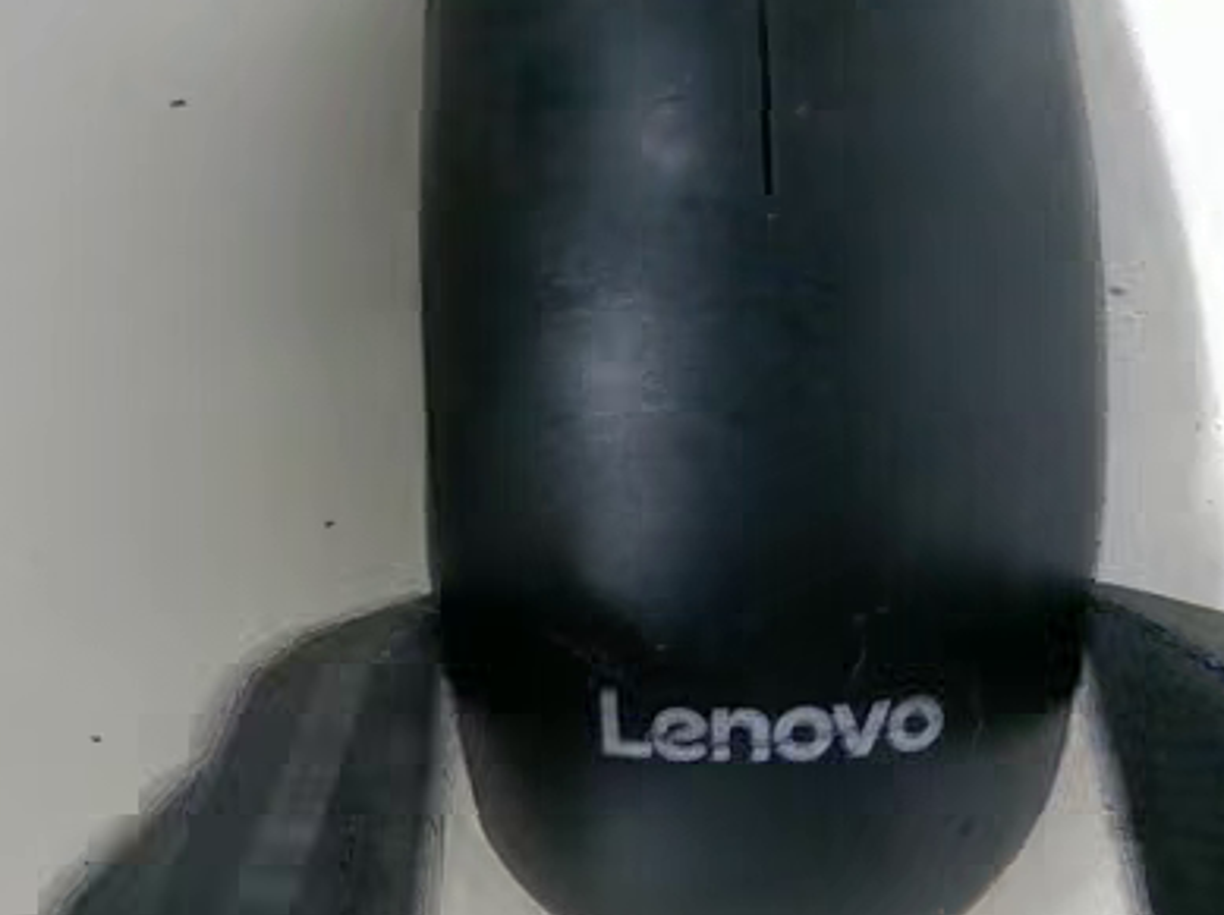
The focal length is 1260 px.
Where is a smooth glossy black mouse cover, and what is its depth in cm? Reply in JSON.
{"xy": [763, 281], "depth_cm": 8.9}
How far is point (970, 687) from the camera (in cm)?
9.1
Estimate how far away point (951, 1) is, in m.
0.10
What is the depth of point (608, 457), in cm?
8.9
